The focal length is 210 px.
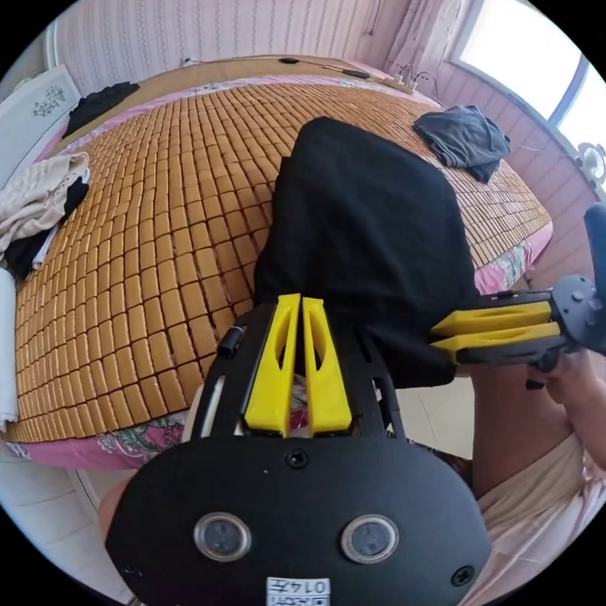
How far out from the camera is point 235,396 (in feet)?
0.221

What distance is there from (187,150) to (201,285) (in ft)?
1.022

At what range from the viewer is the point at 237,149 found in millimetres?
315

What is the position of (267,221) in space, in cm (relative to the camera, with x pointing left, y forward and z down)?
(4.7, 25.9, -10.7)

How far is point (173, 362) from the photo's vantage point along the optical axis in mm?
187

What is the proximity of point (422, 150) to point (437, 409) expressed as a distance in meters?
0.971

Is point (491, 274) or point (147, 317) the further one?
point (491, 274)

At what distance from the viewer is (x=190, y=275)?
8.68 inches

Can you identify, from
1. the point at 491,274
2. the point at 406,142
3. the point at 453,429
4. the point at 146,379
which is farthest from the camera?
the point at 453,429

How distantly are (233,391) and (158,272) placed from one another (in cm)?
22.1

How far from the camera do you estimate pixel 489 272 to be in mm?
295

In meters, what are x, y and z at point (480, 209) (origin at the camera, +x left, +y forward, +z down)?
(-0.428, 0.354, -0.219)

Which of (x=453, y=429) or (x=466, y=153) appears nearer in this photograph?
(x=466, y=153)

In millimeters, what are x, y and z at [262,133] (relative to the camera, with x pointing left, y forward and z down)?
(87, 343, -353)

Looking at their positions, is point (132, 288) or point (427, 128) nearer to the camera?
point (132, 288)

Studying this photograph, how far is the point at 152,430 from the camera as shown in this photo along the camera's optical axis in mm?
164

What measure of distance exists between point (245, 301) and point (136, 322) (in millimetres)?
134

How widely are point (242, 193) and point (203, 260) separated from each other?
0.118 meters

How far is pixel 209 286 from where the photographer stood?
0.725 feet

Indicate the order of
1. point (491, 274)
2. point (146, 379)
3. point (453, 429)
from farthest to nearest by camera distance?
1. point (453, 429)
2. point (491, 274)
3. point (146, 379)

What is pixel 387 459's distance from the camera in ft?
0.148

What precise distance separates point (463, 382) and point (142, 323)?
1.190 m

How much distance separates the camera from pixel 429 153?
1.337 feet
